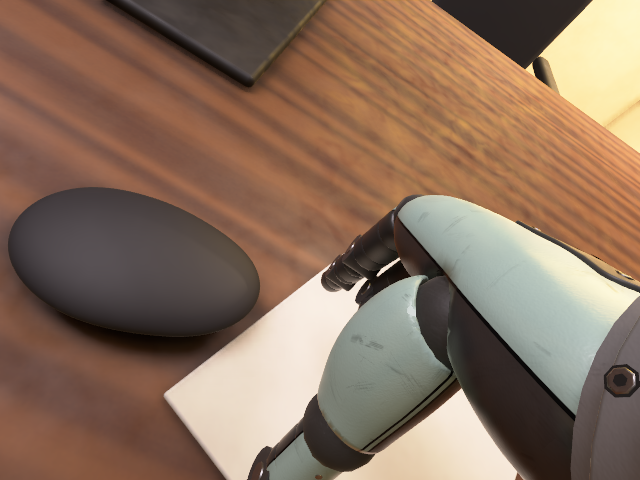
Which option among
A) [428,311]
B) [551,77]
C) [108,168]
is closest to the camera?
[428,311]

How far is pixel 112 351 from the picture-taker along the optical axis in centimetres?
20.4

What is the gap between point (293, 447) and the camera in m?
0.112

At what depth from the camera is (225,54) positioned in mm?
368

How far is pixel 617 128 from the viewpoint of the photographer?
247.7 centimetres

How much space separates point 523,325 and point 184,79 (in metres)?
0.358

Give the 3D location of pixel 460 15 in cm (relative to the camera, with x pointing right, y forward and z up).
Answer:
(48.9, 134.9, 78.2)

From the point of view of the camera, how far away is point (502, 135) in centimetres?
61.4

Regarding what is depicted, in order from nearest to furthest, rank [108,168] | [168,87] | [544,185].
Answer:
1. [108,168]
2. [168,87]
3. [544,185]

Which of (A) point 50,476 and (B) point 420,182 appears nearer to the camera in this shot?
(A) point 50,476

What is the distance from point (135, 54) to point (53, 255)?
0.719 ft

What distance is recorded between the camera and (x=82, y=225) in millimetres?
209

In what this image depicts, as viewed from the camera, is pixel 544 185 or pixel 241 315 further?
pixel 544 185

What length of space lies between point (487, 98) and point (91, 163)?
2.098 feet

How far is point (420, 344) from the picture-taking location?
84 mm

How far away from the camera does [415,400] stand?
0.288ft

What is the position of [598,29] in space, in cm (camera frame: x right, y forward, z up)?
(160.6, 223.3, 121.4)

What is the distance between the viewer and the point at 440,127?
0.528 m

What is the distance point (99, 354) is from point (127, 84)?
219mm

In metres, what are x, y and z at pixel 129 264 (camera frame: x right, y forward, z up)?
(-0.100, 0.204, -0.013)

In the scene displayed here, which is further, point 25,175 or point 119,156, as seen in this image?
point 119,156

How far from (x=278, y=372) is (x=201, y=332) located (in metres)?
0.055

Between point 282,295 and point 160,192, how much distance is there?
11.2cm
